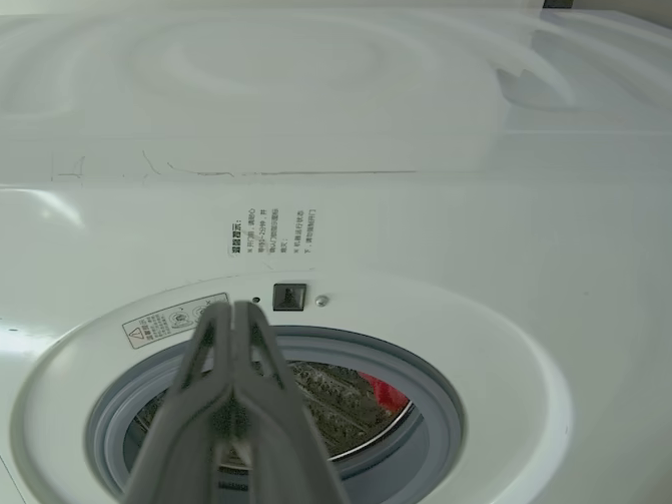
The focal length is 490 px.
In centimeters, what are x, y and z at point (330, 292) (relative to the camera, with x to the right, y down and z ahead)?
(-0.4, 2.7, 34.1)

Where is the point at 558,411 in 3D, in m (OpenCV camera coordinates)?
(0.179, 0.131, 0.437)

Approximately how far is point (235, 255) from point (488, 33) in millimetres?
470

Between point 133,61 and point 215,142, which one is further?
point 133,61

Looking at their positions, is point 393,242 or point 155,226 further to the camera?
point 393,242

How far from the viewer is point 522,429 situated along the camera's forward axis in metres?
0.471

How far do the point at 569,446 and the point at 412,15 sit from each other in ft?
1.796

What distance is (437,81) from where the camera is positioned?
434 millimetres

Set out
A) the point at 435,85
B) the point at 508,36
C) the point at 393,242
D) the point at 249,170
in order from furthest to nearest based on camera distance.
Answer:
the point at 508,36, the point at 435,85, the point at 393,242, the point at 249,170

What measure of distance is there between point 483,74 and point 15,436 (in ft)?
1.659

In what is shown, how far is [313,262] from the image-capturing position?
0.984 ft

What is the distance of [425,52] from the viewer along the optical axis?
1.709 ft

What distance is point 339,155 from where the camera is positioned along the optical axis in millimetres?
292

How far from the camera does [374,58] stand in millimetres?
491

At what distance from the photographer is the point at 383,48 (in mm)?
529

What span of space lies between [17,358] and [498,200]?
1.074 ft

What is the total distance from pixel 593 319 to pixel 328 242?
0.642 feet

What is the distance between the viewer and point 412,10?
2.444 feet

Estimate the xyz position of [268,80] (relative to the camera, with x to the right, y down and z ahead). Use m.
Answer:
(-0.055, -0.140, 0.410)

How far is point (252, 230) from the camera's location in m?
0.281

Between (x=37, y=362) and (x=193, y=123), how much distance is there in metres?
0.202

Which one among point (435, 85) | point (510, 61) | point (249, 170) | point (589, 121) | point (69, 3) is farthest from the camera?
point (69, 3)
